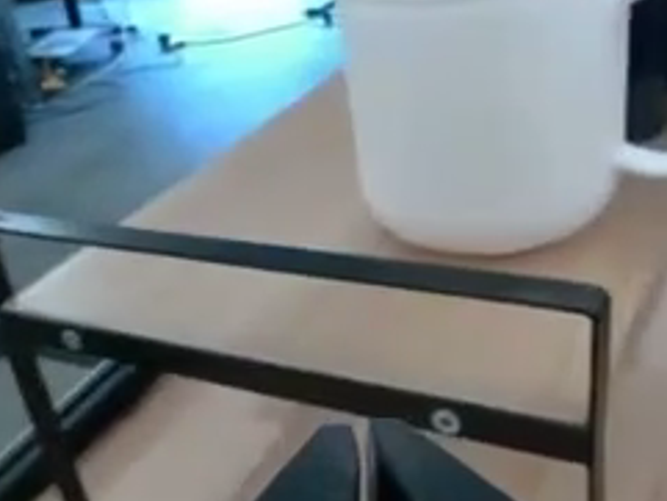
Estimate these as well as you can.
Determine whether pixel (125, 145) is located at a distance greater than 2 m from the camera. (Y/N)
Y.
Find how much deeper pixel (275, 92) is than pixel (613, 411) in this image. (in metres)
Around 3.38 m.
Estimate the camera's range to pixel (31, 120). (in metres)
Around 3.96 m.
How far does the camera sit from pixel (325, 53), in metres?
Around 4.24 m.
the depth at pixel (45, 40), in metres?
Around 4.55 m.
